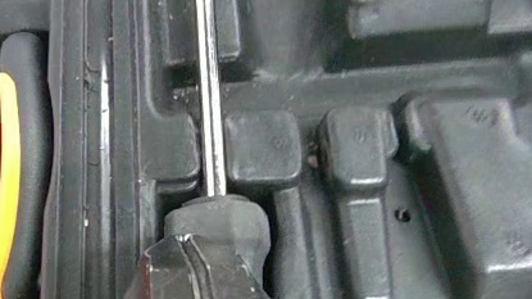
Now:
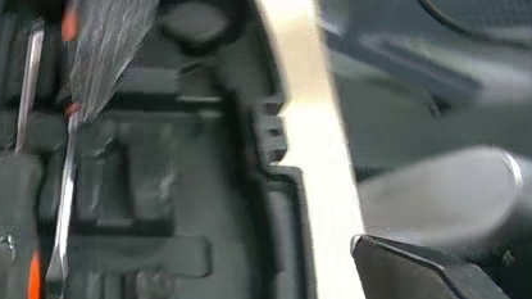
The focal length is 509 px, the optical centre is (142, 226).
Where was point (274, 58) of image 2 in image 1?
out of view
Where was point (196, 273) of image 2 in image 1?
out of view
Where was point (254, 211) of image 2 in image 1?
out of view
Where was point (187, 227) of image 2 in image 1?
out of view
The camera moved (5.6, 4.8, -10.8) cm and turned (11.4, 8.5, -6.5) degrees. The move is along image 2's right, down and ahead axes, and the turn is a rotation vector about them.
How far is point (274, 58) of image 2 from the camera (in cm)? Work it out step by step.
Match in image 1: out of view, so can't triangulate
Depth by eye ≈ 24.4 cm
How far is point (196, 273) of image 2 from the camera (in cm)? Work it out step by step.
Match in image 1: out of view, so can't triangulate
Depth by eye ≈ 20.1 cm
